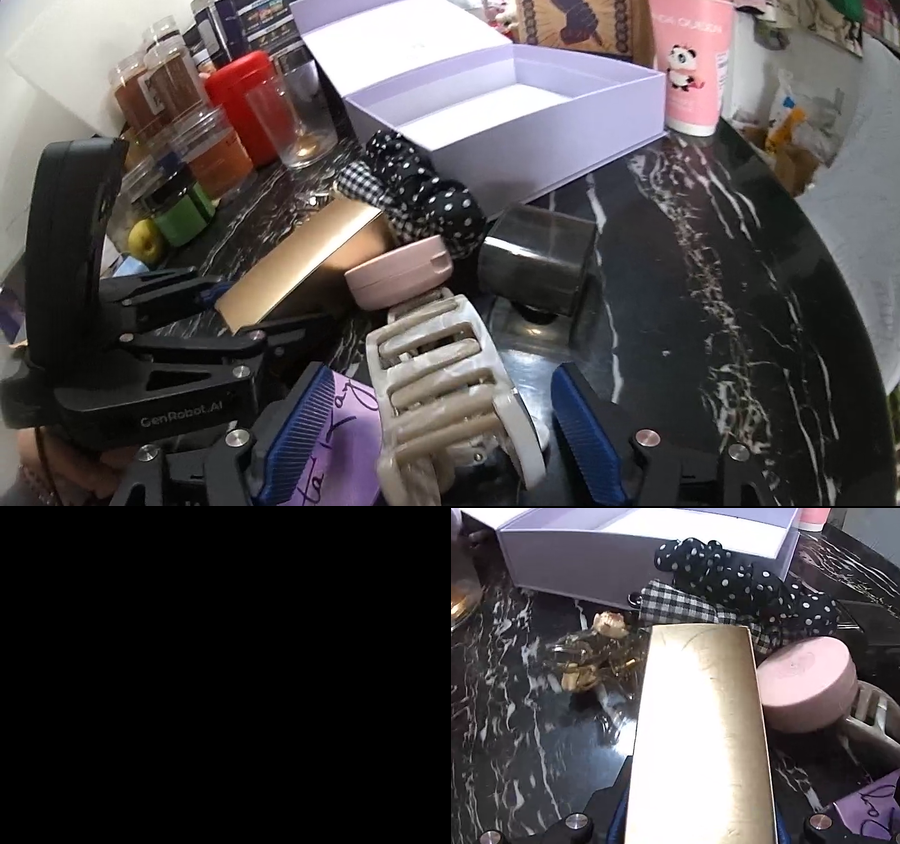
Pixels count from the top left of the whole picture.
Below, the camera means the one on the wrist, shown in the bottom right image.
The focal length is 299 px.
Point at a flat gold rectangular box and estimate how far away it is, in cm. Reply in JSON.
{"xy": [702, 738], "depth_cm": 9.6}
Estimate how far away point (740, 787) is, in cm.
8.6
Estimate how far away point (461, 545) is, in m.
0.164
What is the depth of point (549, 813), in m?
0.112
